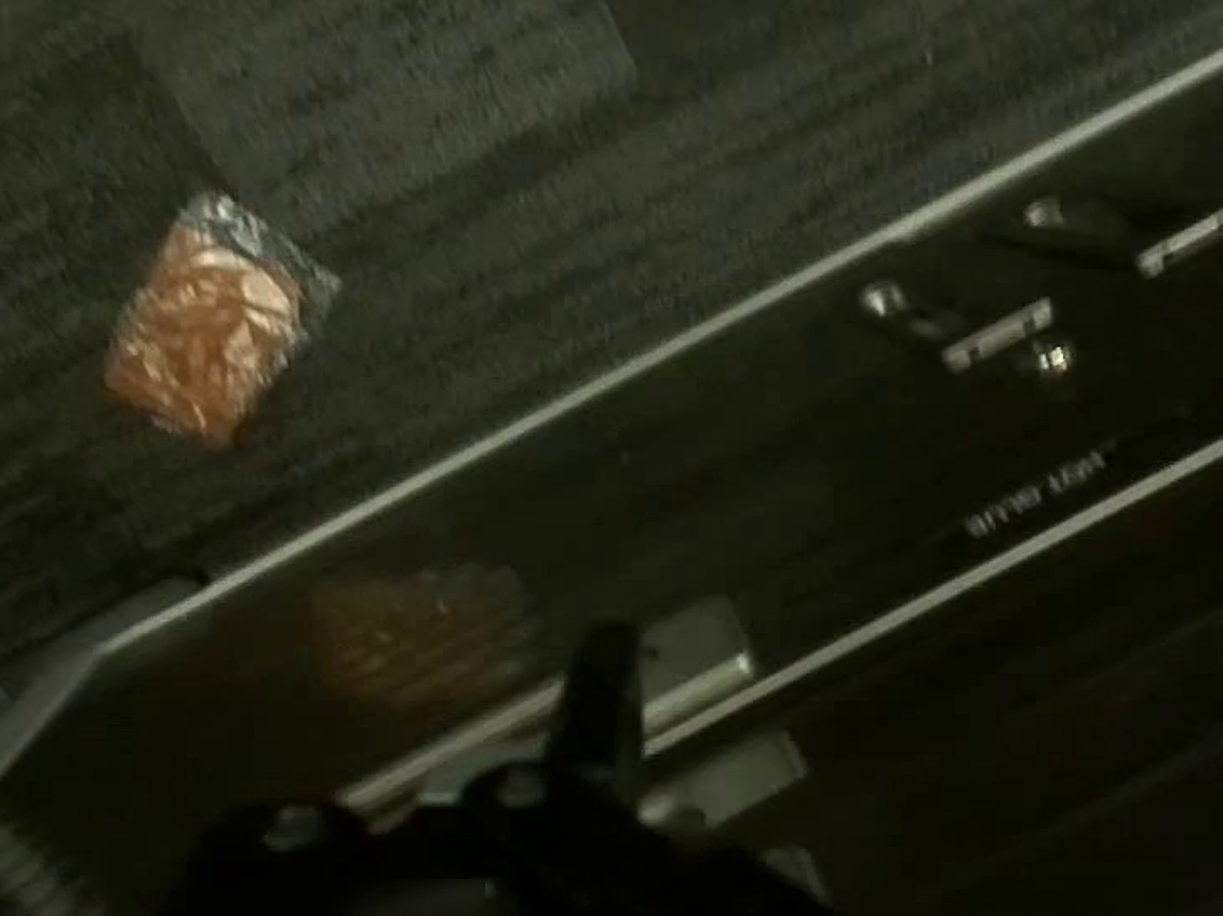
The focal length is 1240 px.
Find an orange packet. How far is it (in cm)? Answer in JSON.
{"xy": [211, 329], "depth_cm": 101.5}
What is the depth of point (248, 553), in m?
1.085
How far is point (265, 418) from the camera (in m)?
1.046
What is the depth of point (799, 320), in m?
0.963
